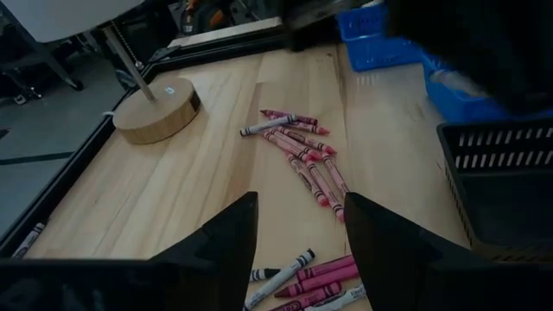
> Seen from the wrist camera, if the arm fetches the magenta crayon near [348, 272] and brings it back to the gripper's starting point, is the trip out a move to the left?
No
> A shout from the camera bounces off each object. Which of the pinkish-red crayon near [308, 120] or the magenta crayon near [348, 272] sends its echo back slower?
The pinkish-red crayon
> Which of the silvery-grey crayon near [306, 257] or the pinkish-red crayon near [308, 120] could a straight wire from the camera reach only using the longer length?
The pinkish-red crayon
> If the gripper moved a little to the left in this view, would it get closer to the magenta crayon near [348, 272]?
No
